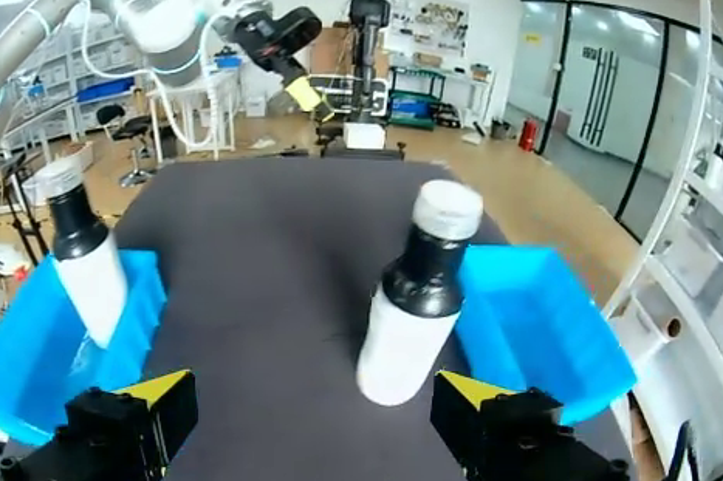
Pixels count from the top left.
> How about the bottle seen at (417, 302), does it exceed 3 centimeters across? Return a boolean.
true
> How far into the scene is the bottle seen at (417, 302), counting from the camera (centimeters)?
Depth: 20.4 centimeters.
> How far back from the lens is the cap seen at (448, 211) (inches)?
The cap seen at (448, 211) sits about 6.8 inches away.
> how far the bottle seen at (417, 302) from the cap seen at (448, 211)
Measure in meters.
I'd say 0.064 meters.
